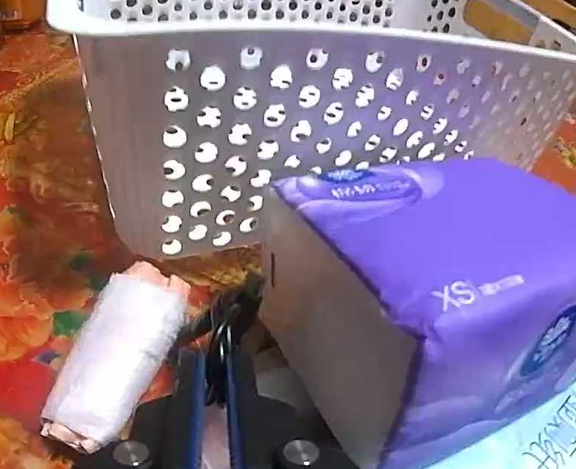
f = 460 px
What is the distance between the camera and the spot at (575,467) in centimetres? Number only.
14.5
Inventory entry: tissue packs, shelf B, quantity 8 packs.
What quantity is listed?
The listed quantity is 8 packs.
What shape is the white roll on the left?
It is roughly cylindrical.
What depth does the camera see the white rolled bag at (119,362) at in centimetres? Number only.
15.8
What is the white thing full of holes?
a plastic basket
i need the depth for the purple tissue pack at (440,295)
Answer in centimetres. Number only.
11.1
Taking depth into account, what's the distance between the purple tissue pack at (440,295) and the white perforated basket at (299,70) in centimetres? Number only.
9.3
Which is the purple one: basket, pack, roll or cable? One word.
Pack
